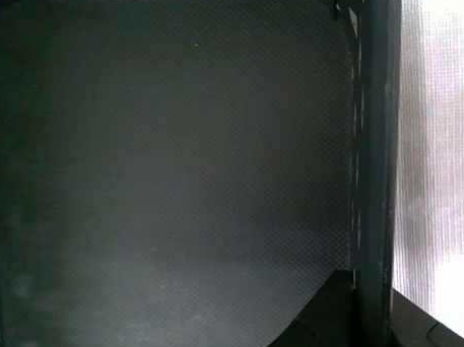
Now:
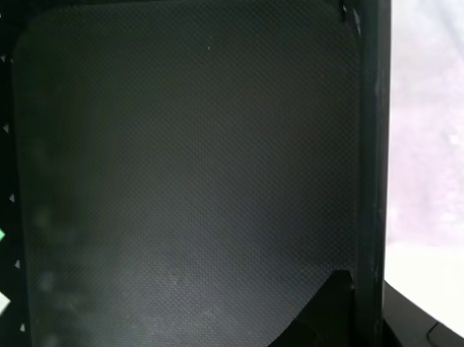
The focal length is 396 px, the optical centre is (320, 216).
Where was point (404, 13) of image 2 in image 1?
out of view
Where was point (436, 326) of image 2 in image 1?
on the gripper
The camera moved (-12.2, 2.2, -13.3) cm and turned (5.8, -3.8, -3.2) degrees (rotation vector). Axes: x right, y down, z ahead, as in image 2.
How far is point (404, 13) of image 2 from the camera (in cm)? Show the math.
Same point in image 1: out of view, so can't triangulate
Depth ≈ 26.6 cm
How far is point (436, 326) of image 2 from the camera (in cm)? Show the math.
Same point in image 1: it moves with the camera, so can't triangulate
Depth ≈ 7.2 cm
